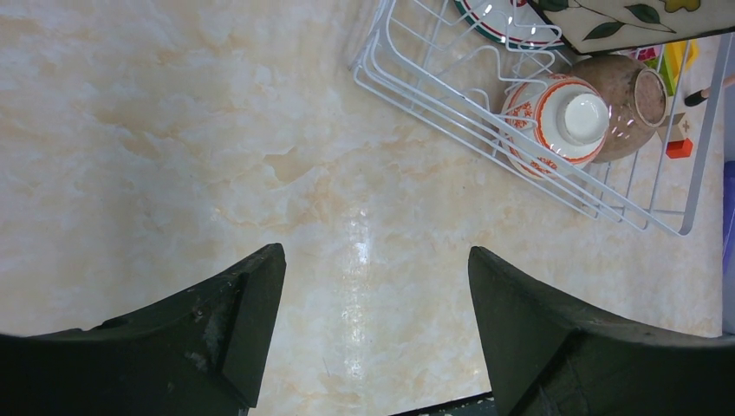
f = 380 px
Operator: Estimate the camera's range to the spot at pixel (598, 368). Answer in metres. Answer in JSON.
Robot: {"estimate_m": 0.06}
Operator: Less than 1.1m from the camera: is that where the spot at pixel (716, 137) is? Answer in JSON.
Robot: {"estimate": true}
